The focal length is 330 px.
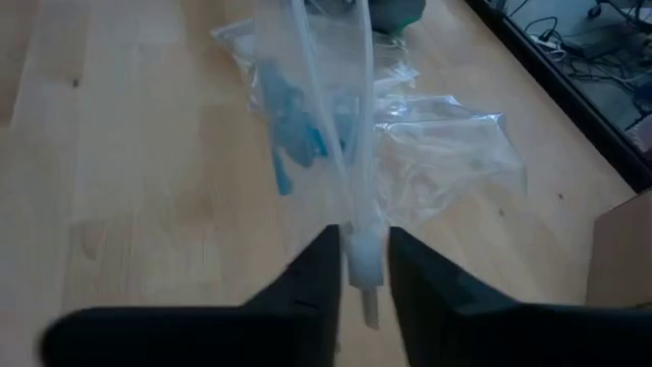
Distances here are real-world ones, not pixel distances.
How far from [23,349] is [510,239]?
321 millimetres

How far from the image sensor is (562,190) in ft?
1.001

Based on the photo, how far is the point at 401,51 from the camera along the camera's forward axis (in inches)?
14.90

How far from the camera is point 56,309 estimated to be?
0.598 ft

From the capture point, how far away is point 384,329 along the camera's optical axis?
20.9 cm

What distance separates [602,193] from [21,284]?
45.5 centimetres

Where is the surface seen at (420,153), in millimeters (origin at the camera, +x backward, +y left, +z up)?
(-297, -82, 28)

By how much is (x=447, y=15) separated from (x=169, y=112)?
380 mm

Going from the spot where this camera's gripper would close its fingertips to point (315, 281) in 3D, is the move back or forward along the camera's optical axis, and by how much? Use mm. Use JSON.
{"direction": "back", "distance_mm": 41}

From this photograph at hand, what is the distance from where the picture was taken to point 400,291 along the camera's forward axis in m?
0.087

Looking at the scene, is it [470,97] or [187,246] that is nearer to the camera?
[187,246]

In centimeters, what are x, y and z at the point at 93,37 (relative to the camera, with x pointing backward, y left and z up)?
(-30.3, 21.8, 13.7)

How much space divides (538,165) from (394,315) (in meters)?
0.215

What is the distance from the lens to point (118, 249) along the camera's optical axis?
0.206 m

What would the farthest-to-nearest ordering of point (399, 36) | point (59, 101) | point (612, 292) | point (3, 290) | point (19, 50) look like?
point (399, 36) → point (19, 50) → point (59, 101) → point (612, 292) → point (3, 290)

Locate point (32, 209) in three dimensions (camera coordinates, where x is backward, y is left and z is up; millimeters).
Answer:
(-209, 190, -16)

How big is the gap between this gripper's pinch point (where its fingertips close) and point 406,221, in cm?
15.5

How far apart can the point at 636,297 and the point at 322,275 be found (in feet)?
0.789

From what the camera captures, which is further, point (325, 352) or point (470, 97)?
point (470, 97)

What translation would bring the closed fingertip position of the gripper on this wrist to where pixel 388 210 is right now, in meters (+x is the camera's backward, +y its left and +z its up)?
(-0.149, -0.036, -0.001)

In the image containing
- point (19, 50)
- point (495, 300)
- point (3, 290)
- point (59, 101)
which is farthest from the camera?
point (19, 50)

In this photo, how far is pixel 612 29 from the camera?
6.780ft

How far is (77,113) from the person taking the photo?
10.04 inches

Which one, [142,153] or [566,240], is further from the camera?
[566,240]

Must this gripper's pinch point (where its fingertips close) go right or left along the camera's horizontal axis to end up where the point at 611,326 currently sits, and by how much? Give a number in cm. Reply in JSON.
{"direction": "right", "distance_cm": 2.0}

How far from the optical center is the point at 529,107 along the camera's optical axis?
366mm

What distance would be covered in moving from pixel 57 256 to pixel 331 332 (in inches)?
7.99
